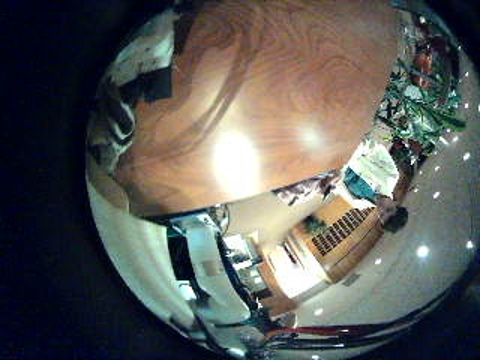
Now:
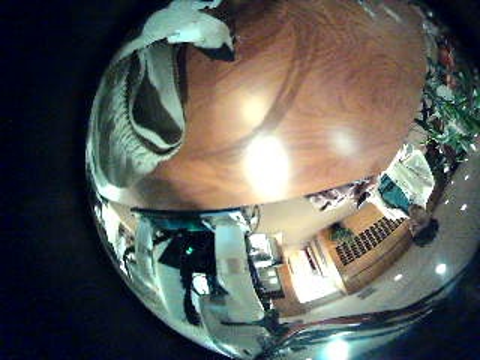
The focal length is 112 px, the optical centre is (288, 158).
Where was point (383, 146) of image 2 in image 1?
[342, 142]
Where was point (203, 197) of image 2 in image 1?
[167, 200]
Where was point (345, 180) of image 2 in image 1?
[308, 175]
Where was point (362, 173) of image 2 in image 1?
[323, 168]
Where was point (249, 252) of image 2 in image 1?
[225, 254]
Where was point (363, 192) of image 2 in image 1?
[328, 185]
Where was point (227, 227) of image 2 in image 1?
[197, 230]
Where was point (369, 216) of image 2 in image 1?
[340, 207]
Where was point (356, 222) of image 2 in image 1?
[328, 214]
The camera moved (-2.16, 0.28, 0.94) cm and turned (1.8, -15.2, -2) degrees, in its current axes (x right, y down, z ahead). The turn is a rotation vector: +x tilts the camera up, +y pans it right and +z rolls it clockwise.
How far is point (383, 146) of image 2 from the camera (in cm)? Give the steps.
Match in image 1: (342, 142)
Lens distortion: too large to triangulate
Estimated depth ~ 20.5 cm
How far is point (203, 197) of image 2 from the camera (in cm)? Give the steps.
Match in image 1: (167, 200)
Lens distortion: too large to triangulate
Estimated depth ~ 14.6 cm
